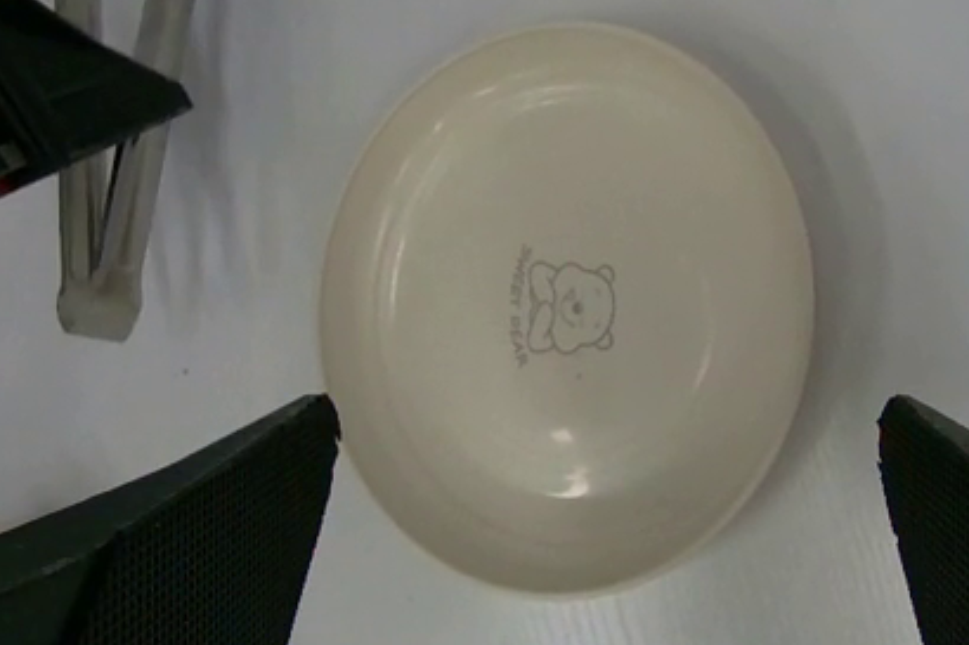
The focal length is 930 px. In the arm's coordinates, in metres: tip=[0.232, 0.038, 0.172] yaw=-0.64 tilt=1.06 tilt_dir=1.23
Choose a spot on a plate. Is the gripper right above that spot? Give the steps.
Plate: at (568, 287)
Spot straight below the gripper: (841, 399)
Gap right in the picture: about -0.096 m
Gap up in the picture: about 0.039 m
Picture right, in the arm's axes = (cos(yaw), sin(yaw)) = (cos(-0.64), sin(-0.64)) = (0.802, -0.597)
Picture up, in the arm's axes = (-sin(yaw), cos(yaw)) = (0.597, 0.802)
Move = gap right * picture right + gap up * picture up = -0.096 * (0.802, -0.597) + 0.039 * (0.597, 0.802) = (-0.054, 0.089) m
New position = tip + move = (0.232, 0.038) + (-0.054, 0.089) = (0.178, 0.127) m
Distance to move = sqrt((-0.054)^2 + 0.089^2) = 0.104 m
Lined up (within 0.02 m)? 0.104 >= 0.02, so no
